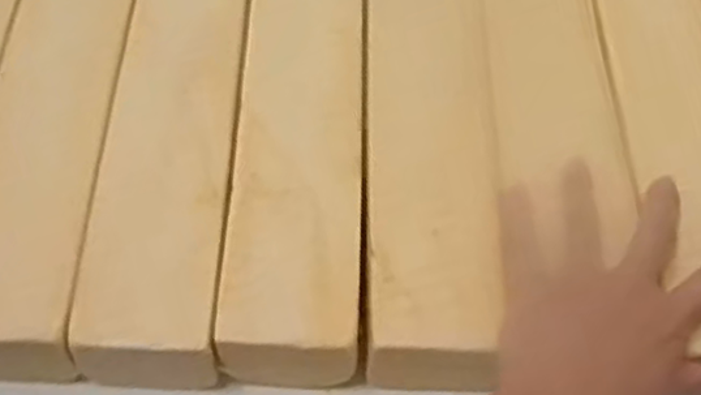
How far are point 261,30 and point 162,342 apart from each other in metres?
0.229

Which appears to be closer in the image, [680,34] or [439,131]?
[439,131]

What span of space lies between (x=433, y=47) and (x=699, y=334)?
24.5cm

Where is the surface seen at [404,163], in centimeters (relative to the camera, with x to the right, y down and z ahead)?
(3.2, -2.0, 53.4)

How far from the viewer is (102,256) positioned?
486mm

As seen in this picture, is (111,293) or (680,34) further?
(680,34)

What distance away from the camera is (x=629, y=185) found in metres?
0.526

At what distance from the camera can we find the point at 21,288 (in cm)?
46.6

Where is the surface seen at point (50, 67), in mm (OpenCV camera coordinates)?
(-194, -84, 563)

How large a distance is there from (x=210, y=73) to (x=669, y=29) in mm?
309

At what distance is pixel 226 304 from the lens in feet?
1.541

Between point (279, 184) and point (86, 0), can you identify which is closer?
point (279, 184)

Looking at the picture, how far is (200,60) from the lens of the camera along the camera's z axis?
0.574m

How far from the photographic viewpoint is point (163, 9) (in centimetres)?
60.7

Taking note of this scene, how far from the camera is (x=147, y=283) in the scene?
475mm

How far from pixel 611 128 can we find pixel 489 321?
0.159 m

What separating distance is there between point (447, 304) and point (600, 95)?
0.605 feet

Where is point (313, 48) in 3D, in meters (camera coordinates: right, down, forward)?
(-0.025, -0.095, 0.571)

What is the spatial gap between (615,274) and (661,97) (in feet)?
0.519

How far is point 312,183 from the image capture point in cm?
52.1

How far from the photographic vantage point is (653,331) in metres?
0.433

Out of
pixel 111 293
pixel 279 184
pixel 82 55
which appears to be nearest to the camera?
pixel 111 293

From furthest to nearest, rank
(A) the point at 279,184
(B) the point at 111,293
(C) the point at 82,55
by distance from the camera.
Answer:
1. (C) the point at 82,55
2. (A) the point at 279,184
3. (B) the point at 111,293
